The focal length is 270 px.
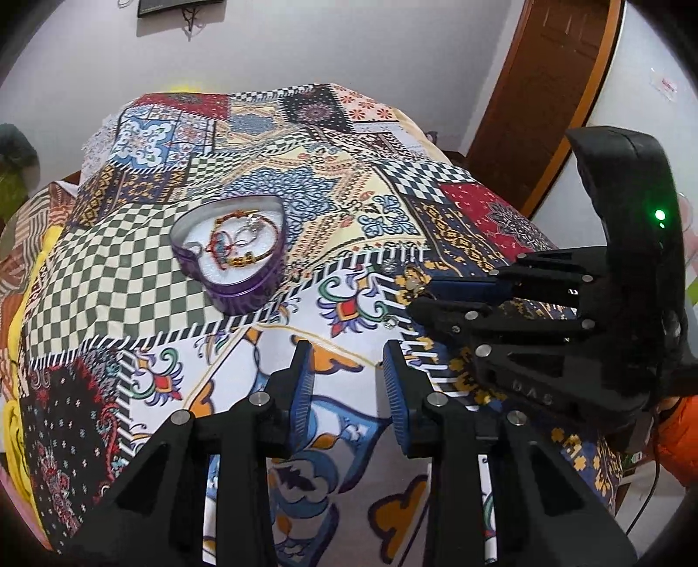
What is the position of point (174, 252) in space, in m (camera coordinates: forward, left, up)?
(0.173, 0.134, 0.022)

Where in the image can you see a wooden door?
[545,87]

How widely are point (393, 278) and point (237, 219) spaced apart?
0.134 m

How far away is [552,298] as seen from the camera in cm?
12.3

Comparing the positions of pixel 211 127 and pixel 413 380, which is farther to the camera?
pixel 211 127

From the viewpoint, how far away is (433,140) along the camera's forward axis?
4.700 feet

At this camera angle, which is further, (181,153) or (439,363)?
(181,153)

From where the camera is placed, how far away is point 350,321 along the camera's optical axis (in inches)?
5.92

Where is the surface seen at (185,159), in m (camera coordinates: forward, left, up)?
(0.350, 0.274, 0.202)

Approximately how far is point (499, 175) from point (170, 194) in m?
2.024

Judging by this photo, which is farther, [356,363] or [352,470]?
[356,363]

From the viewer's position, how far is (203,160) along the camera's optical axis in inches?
14.40

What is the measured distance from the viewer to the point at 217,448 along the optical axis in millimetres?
60

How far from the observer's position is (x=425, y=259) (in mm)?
199

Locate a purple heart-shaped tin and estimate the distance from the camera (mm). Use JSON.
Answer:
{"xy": [244, 288], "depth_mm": 164}

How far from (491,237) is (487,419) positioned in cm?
24.3

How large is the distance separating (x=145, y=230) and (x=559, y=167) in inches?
53.20

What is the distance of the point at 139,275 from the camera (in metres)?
0.180

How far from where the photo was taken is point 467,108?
1624mm
